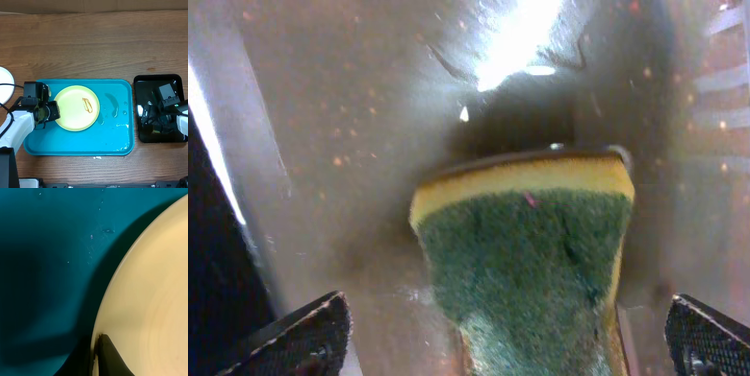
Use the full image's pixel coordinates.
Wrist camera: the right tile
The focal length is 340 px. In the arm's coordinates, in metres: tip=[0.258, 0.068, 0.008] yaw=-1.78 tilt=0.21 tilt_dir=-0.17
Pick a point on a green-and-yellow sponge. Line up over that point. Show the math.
Green-and-yellow sponge: at (525, 252)
Spot straight below the gripper: (505, 311)
Error right in the picture ≈ 0.005 m
Error up in the picture ≈ 0.020 m
Picture right, in the arm's axes = (cos(yaw), sin(yaw)) = (cos(-1.78), sin(-1.78)) = (-0.208, -0.978)
Picture up, in the arm's axes = (-sin(yaw), cos(yaw)) = (0.978, -0.208)
Move = error right * picture right + error up * picture up = 0.005 * (-0.208, -0.978) + 0.020 * (0.978, -0.208) = (0.019, -0.009) m
Target = tip + move = (0.258, 0.068) + (0.019, -0.009) = (0.277, 0.059) m
Distance to move = sqrt(0.019^2 + (-0.009)^2) = 0.021 m
Lined up to begin with (within 0.02 m)? 0.021 >= 0.02, so no
